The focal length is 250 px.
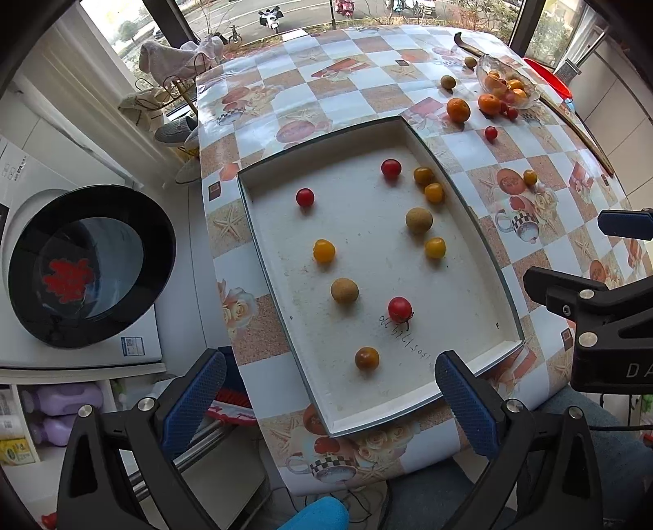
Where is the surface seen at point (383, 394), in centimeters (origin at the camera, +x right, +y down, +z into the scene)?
(5.4, 11.5, 22.8)

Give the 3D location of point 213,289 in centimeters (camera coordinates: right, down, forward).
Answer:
(-42.7, 4.1, 86.1)

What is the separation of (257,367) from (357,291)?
5.26 inches

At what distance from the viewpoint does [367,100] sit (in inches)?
12.01

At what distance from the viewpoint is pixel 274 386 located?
24.4 centimetres

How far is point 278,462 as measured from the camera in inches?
8.80

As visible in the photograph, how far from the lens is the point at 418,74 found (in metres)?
0.311

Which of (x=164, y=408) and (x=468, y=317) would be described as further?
(x=468, y=317)

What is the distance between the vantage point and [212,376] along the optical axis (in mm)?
93

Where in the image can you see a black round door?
[90,265]

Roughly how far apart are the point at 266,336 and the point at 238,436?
728mm

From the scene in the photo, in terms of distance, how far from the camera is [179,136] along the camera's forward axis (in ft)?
2.351

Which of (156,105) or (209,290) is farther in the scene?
(209,290)

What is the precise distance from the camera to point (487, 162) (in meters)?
0.268

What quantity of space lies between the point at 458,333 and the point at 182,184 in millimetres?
1145

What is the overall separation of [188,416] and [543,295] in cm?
16.4

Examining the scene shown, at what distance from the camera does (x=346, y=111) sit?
30.4 centimetres

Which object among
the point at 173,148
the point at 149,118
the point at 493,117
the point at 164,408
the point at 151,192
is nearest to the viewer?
the point at 164,408
